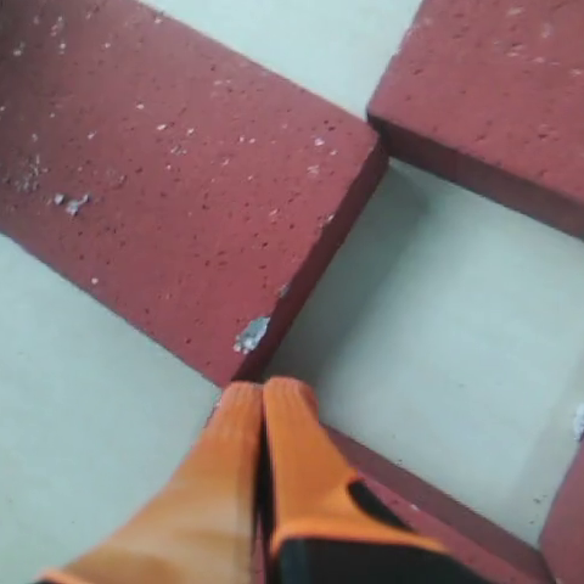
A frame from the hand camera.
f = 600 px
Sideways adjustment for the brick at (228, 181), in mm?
left by 14mm
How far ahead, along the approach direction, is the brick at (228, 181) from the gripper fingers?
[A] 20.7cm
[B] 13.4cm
B
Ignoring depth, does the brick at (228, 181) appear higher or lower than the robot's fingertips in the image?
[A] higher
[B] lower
A
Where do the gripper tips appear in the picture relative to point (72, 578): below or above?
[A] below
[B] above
B
